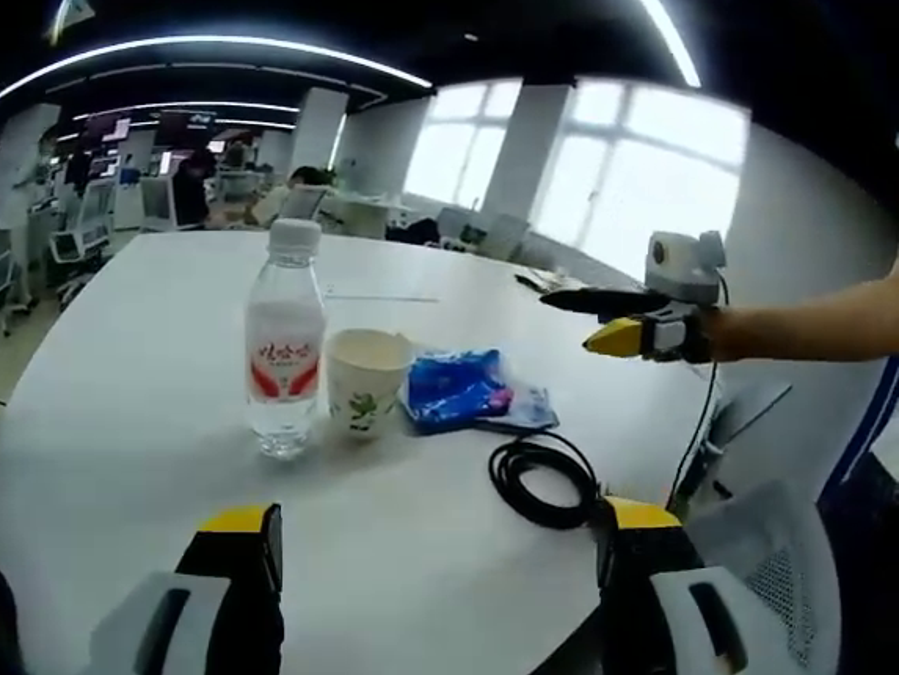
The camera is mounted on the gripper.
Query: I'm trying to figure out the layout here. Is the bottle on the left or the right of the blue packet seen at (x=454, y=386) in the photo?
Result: Left
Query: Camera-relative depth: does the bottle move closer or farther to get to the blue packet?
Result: Farther
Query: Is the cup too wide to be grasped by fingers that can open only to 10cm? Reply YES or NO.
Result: NO
